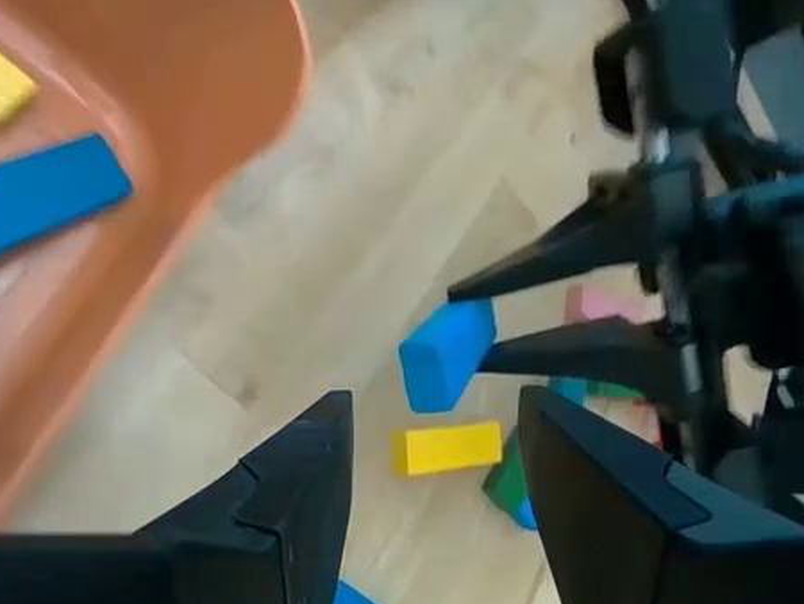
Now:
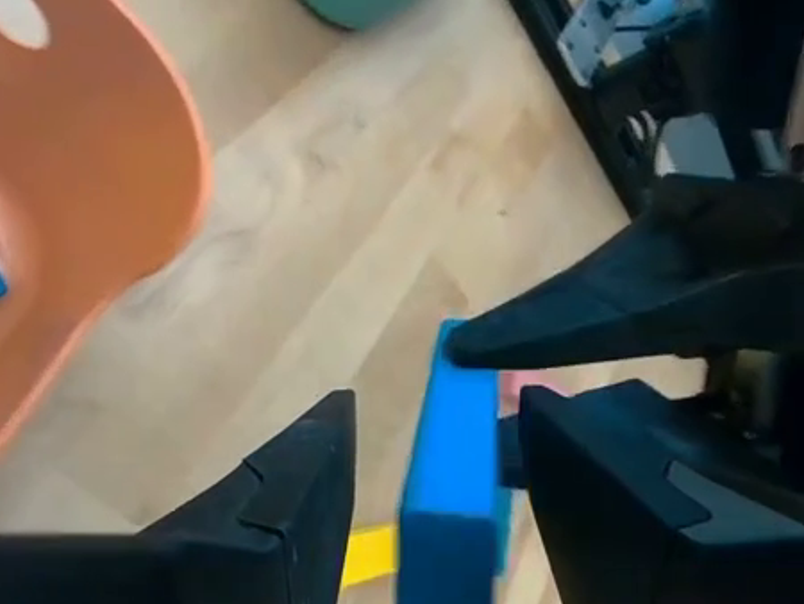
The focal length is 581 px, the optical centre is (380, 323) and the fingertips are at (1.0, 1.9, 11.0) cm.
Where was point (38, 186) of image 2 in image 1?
[156, 96]
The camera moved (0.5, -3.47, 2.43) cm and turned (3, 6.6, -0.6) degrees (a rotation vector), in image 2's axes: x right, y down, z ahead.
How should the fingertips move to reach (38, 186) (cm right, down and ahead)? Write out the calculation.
Match in image 1: (156, 96)
Lens distortion: small
Corrected for the turn = (156, 96) rotated by (-3, -6.6, 0.6) degrees = (83, 117)
Shift in y = 117 - 186 = -69 px
Pixels from centre = 117 - 323 = -206 px
Depth = (focal length * move down - pixels from centre * move ahead) / shift = (581 * (-3.47) - (-206) * 2.43) / (-69) = (-2016.07 - (-500.58)) / (-69) = -1515.49 / (-69) = 22.0 cm
Right of the camera: about -13.1 cm
Down from the camera: about -5.2 cm
From the fingertips = (right, down, depth) - fingertips = (-13.1, -5.2, 22.0) - (1.0, 1.9, 11.0) = (-14.1, -7.1, 11.0) cm
Between the fingers? no
